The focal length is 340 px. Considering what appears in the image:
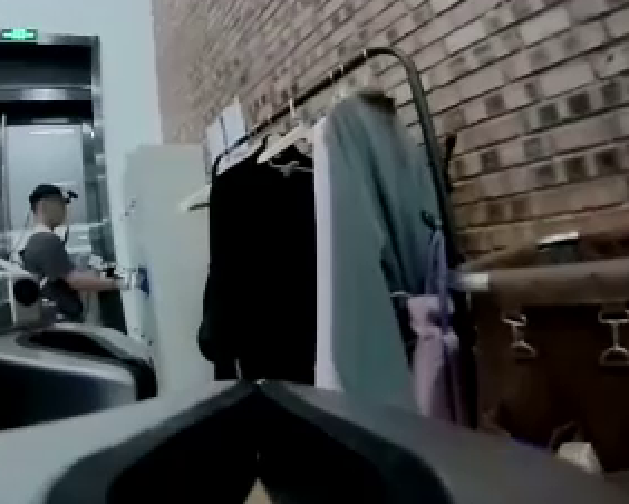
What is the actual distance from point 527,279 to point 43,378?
1.327 feet

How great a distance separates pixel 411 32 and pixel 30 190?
291.4 centimetres

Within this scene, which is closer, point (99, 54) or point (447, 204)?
point (447, 204)

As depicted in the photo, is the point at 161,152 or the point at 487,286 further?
the point at 161,152

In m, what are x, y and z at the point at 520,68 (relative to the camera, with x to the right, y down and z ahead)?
(0.472, -0.392, 0.643)

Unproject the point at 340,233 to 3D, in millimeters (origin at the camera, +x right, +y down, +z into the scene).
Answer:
(41, -29, 532)

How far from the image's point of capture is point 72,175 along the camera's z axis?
2.349m

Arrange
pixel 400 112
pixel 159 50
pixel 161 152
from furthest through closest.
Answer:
pixel 159 50 → pixel 161 152 → pixel 400 112

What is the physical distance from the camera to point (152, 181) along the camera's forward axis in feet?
5.959

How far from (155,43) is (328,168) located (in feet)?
10.012

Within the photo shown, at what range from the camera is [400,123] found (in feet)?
2.580

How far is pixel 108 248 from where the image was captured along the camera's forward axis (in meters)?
2.442

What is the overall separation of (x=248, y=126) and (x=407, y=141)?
97.2 centimetres

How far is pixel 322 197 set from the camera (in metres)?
0.589

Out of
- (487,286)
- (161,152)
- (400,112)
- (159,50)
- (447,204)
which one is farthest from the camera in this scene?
(159,50)

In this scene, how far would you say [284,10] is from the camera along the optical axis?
3.905 feet

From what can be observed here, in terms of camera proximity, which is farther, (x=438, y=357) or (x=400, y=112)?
(x=400, y=112)

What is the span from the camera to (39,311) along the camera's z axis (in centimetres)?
18.1

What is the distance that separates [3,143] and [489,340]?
333.0 centimetres

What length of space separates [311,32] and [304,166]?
603mm

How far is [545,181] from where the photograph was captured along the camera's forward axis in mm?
667

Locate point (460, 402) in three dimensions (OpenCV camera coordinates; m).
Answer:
(0.265, 0.270, 0.578)

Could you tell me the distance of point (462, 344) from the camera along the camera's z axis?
60.8 centimetres
